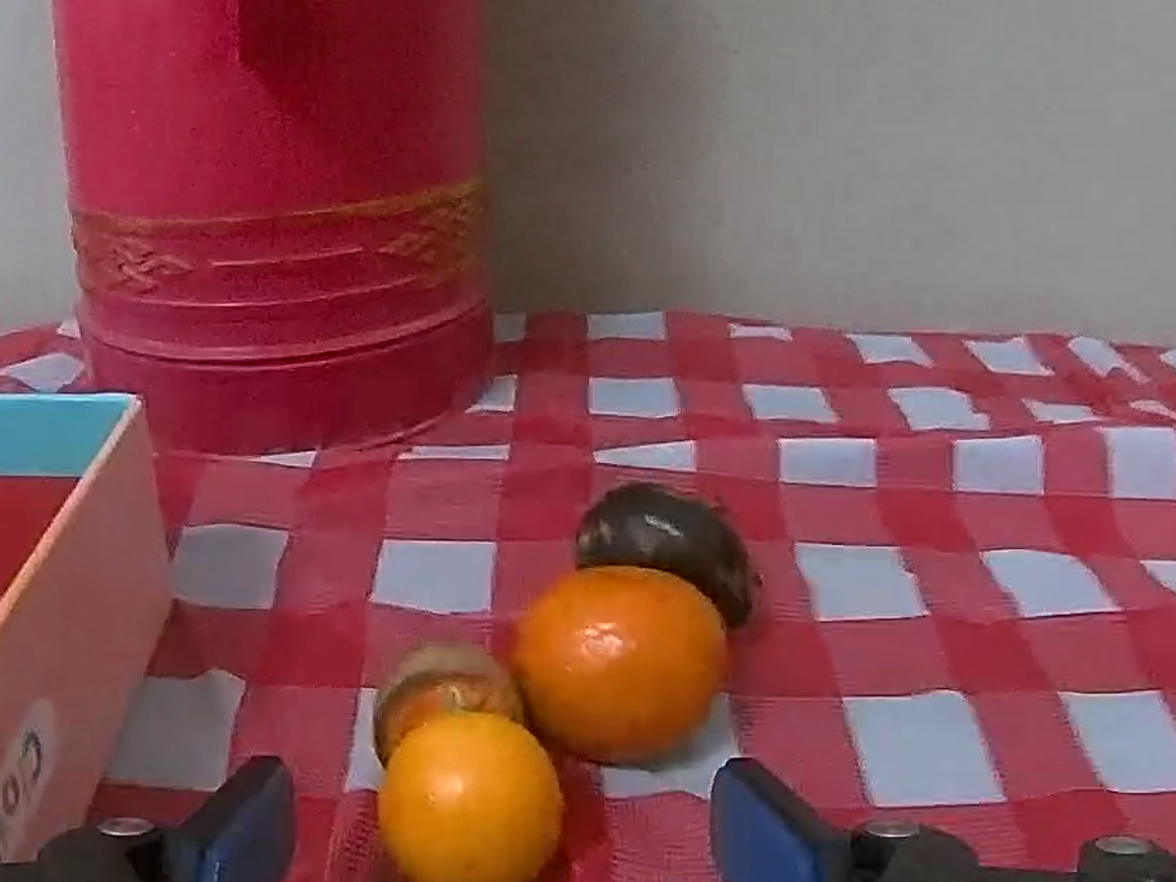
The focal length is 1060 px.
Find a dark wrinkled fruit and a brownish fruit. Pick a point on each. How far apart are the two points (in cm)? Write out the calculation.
Dark wrinkled fruit: at (668, 547), depth ≈ 22.5 cm
Brownish fruit: at (449, 691), depth ≈ 19.2 cm
Gap in the image plane ≈ 5.2 cm
Depth gap = 22.5 − 19.2 = 3.3 cm
Total distance = √(gap in the image plane² + depth gap²) = √(5.2² + 3.3²) = 6.2 cm
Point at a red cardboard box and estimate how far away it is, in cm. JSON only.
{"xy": [53, 625], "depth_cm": 17.8}
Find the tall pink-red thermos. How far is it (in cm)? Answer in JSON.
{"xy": [272, 2], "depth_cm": 24.8}
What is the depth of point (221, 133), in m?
0.28
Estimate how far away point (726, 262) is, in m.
0.45
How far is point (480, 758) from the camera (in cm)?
17.2
